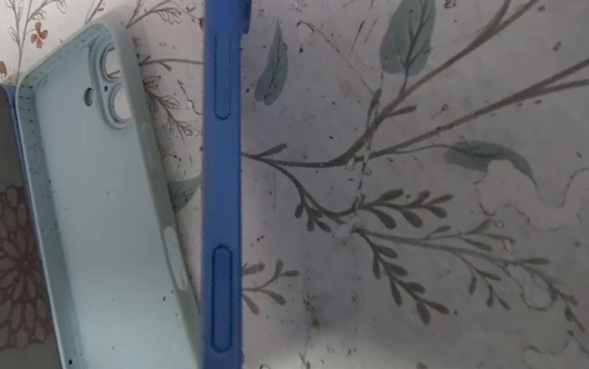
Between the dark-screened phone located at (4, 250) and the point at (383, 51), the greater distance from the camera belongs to the dark-screened phone located at (4, 250).
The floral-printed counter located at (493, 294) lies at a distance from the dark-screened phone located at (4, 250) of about 209 mm.
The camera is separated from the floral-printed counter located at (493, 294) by 136 mm.
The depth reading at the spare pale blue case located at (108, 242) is 193 mm.
